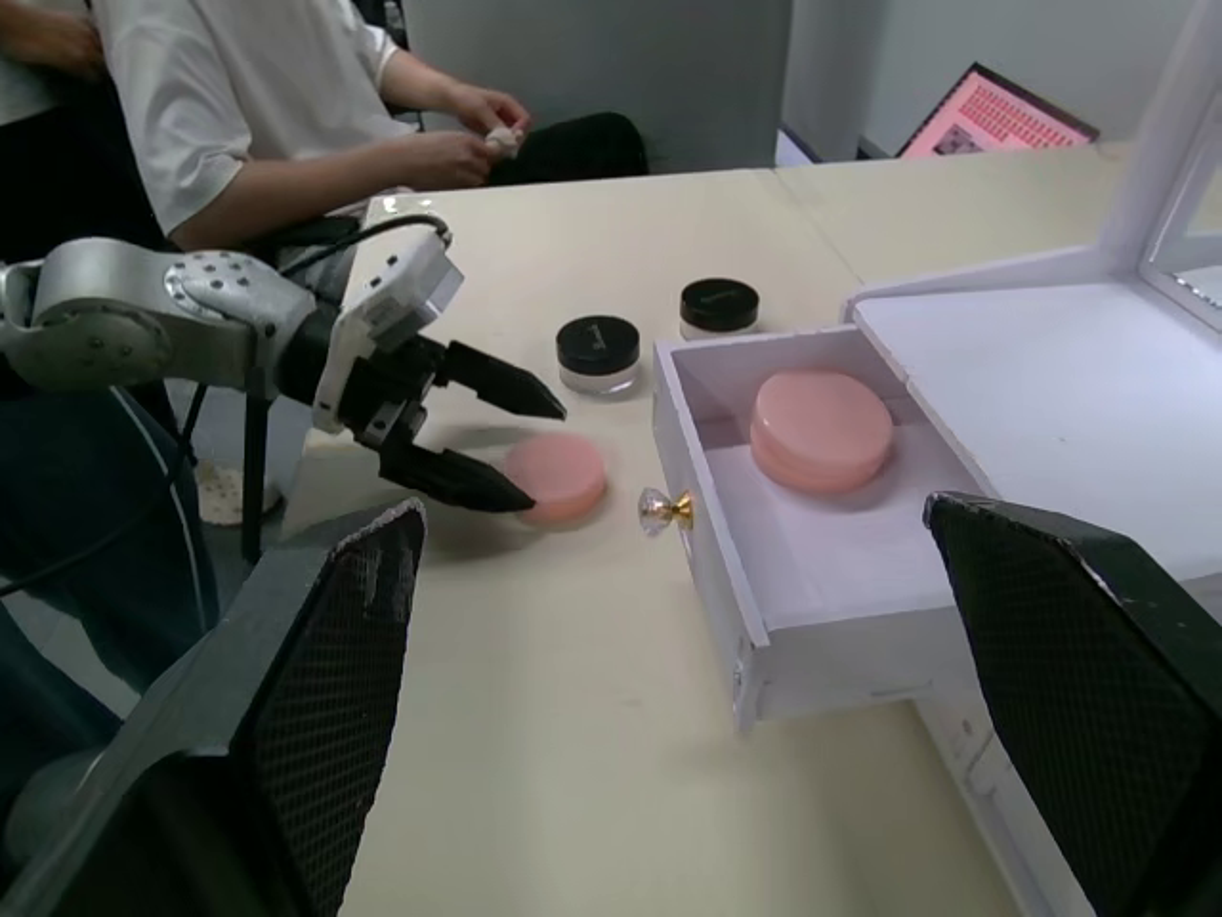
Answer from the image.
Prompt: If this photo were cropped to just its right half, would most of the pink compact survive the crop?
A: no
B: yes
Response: B

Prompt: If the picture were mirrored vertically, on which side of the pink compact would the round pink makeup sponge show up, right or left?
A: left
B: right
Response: A

